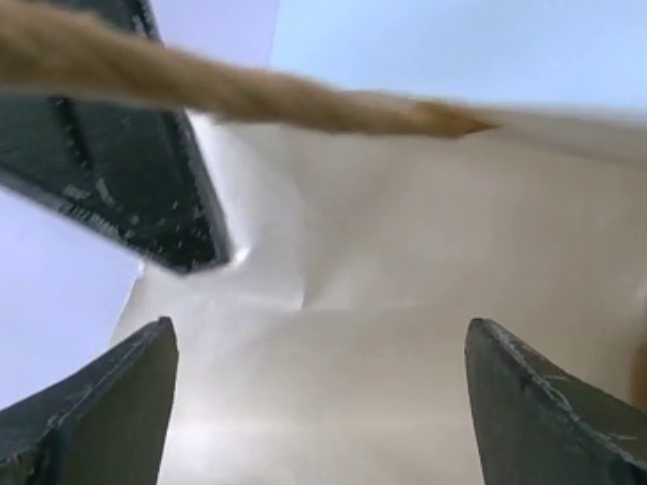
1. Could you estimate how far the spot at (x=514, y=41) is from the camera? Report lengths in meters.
0.48 meters from the camera.
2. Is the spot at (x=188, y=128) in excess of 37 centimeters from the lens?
Nope.
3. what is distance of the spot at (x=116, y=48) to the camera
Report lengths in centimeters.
Roughly 14 centimeters from the viewpoint.
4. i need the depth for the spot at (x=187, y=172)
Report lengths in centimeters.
Looks like 16 centimeters.
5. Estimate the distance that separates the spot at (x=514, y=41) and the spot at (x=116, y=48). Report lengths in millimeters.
Around 398 millimeters.
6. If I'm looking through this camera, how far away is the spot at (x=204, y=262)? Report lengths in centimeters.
Looks like 17 centimeters.
